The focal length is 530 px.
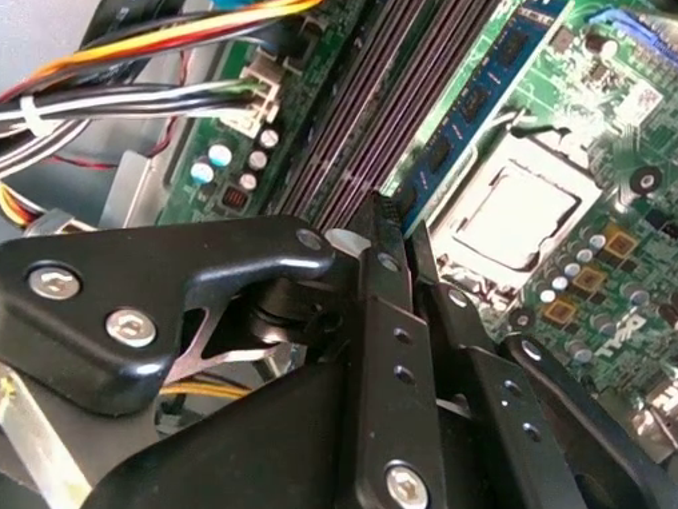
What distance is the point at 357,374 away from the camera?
0.275ft

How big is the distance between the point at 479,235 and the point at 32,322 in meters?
0.165

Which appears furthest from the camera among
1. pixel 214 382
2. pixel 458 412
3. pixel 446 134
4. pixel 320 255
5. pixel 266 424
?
pixel 214 382

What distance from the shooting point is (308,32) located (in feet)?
0.496

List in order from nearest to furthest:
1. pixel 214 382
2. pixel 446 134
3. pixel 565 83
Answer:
pixel 446 134, pixel 565 83, pixel 214 382

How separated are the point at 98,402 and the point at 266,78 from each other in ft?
0.372

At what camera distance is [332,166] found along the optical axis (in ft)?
0.623

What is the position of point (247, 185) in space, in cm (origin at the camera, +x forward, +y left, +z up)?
(18.7, 3.2, 2.4)

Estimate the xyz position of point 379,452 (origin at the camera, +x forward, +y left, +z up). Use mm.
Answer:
(68, -5, -26)

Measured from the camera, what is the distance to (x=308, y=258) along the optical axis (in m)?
0.112

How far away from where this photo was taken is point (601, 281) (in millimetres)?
212

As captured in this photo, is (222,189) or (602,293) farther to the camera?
(602,293)

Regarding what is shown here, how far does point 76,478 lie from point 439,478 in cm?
4.6

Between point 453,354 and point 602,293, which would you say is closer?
point 453,354

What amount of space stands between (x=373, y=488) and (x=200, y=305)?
46 millimetres

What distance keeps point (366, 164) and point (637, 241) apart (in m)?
0.113

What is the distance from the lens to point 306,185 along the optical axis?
0.624 feet

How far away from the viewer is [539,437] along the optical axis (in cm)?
8.5

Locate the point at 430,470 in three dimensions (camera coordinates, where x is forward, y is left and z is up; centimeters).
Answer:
(7.0, -1.2, -2.9)

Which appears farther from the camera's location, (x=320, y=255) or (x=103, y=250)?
(x=320, y=255)

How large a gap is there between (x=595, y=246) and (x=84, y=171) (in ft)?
0.667

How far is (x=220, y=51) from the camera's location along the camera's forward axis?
0.180 metres

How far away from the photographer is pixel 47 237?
0.081 meters
